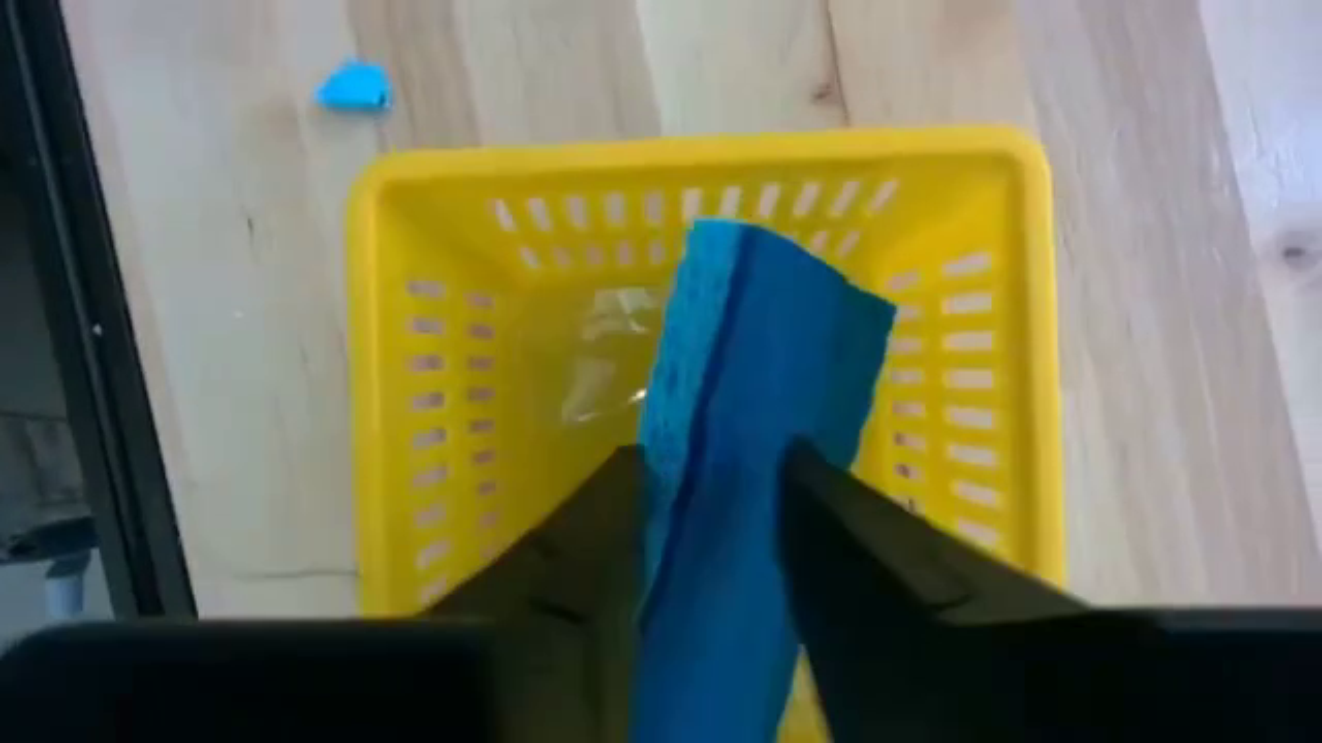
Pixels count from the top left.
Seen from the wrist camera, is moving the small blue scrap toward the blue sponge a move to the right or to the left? right
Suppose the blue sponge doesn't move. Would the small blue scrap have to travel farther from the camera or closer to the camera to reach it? closer
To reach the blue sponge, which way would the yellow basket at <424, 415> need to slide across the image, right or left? right
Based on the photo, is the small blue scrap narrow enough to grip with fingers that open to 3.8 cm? yep
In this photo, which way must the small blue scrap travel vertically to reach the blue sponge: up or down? down
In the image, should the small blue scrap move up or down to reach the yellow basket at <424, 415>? down
